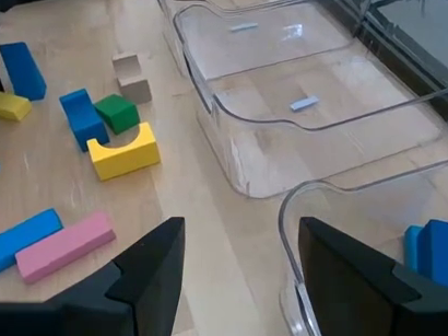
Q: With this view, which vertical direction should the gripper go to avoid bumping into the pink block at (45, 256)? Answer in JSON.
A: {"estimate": "up"}
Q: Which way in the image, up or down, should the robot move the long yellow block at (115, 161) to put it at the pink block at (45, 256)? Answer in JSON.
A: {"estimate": "down"}
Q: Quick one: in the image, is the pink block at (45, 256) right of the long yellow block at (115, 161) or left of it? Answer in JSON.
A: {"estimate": "left"}
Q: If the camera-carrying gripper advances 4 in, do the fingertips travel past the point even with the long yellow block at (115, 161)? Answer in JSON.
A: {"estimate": false}
